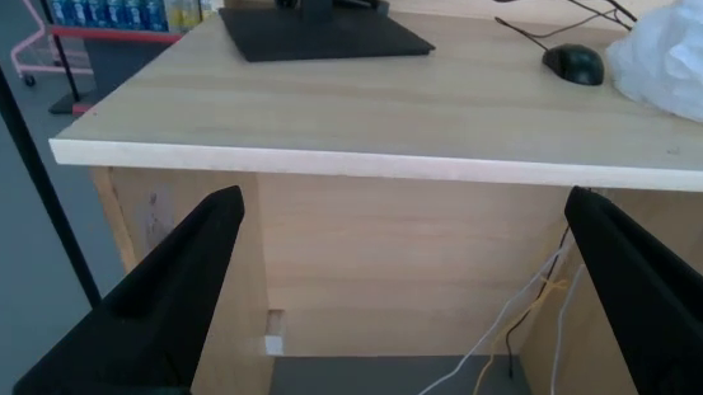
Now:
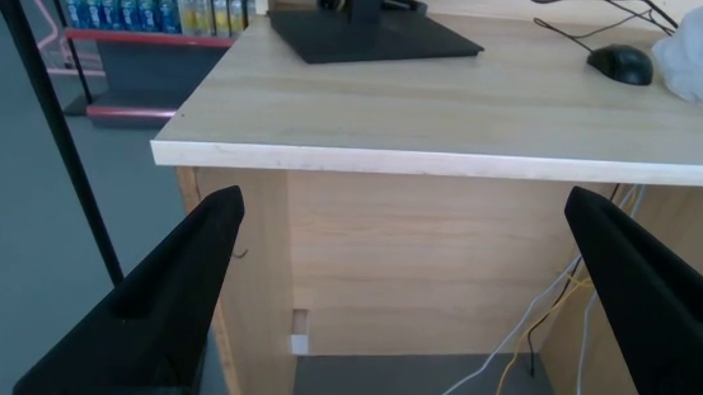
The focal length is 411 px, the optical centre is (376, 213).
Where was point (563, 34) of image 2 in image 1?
[524, 34]
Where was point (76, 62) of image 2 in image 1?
[63, 60]
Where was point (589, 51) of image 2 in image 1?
[545, 51]
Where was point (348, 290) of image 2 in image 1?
[323, 290]
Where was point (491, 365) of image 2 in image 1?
[466, 366]
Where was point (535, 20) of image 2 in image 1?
[496, 19]
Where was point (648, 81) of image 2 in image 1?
[600, 82]
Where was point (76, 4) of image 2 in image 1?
[62, 1]
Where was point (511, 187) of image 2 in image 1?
[483, 188]
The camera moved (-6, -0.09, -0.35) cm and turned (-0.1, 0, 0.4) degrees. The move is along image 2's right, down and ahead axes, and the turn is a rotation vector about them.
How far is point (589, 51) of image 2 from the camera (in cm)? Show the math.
Same point in image 1: (545, 51)
Lens distortion: small
Corrected for the turn = (545, 51) rotated by (0.1, 0, -0.4) degrees = (544, 49)
Parallax in x = 544 − 589 = -45 px
Pixels from centre = 544 − 376 = 168 px
Depth = (focal length × move right − pixels from centre × move ahead) ÷ parallax = (411 × (-6) − 168 × (-0.35)) ÷ (-45) = (-2466 − (-58.8)) ÷ (-45) = -2407.2 ÷ (-45) = 53.5 cm
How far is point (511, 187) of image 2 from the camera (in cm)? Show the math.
Same point in image 1: (483, 188)
Lens distortion: small
Corrected for the turn = (483, 188) rotated by (0.1, 0, -0.4) degrees = (483, 187)
Parallax in x = 483 − 511 = -28 px
Pixels from centre = 483 − 376 = 107 px
Depth = (focal length × move right − pixels from centre × move ahead) ÷ parallax = (411 × (-6) − 107 × (-0.35)) ÷ (-28) = (-2466 − (-37.45)) ÷ (-28) = -2428.55 ÷ (-28) = 86.7 cm
